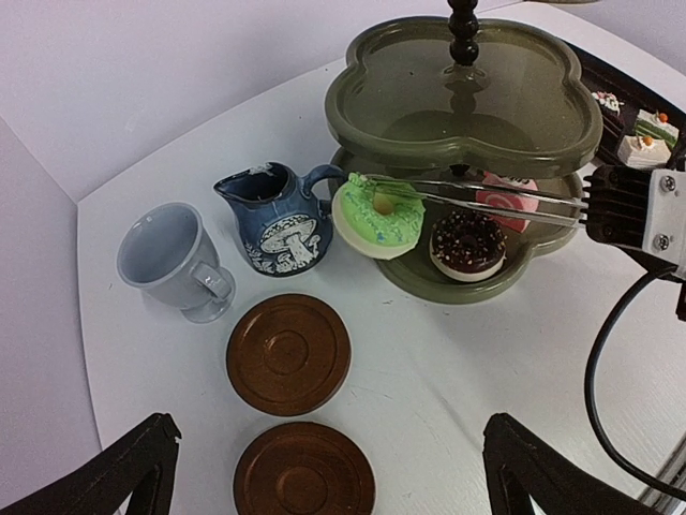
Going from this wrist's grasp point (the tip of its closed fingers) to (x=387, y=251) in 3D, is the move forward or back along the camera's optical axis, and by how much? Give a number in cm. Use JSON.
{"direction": "forward", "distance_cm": 16.9}

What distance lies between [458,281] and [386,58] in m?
0.214

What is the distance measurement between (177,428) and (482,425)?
0.256 m

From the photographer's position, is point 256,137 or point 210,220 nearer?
point 210,220

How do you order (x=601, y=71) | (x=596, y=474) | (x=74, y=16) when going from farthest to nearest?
(x=601, y=71) → (x=74, y=16) → (x=596, y=474)

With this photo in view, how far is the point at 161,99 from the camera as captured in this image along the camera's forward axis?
505 millimetres

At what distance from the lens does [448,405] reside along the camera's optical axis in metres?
0.257

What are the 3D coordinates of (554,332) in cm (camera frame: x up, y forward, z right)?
(-6.9, 26.8, 19.0)

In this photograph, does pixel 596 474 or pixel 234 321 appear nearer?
pixel 596 474

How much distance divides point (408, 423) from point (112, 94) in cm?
57.9

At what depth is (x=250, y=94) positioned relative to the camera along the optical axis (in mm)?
584

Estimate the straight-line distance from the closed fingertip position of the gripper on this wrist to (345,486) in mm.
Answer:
184

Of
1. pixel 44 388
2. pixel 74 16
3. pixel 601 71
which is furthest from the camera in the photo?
pixel 601 71

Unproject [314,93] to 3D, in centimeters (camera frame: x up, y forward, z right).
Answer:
(24.4, 53.0, -2.9)

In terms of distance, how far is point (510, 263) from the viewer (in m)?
0.300

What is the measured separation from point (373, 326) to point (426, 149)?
15.8cm

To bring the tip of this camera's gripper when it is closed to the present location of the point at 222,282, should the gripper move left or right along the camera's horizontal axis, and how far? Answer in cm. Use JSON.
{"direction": "left", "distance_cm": 8.6}

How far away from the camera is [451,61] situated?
28.2cm

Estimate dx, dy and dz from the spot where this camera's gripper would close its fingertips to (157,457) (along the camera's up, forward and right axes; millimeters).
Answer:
(-3, -14, -47)

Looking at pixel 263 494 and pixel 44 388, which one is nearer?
pixel 263 494

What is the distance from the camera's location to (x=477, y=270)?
0.939 feet

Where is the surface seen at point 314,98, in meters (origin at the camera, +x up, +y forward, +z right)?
(0.232, 0.522, -0.028)

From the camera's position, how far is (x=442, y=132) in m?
0.235

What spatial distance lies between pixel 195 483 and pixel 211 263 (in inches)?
7.59

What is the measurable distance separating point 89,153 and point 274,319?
1.459 ft

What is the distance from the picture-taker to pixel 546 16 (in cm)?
60.1

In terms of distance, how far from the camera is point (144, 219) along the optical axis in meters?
0.301
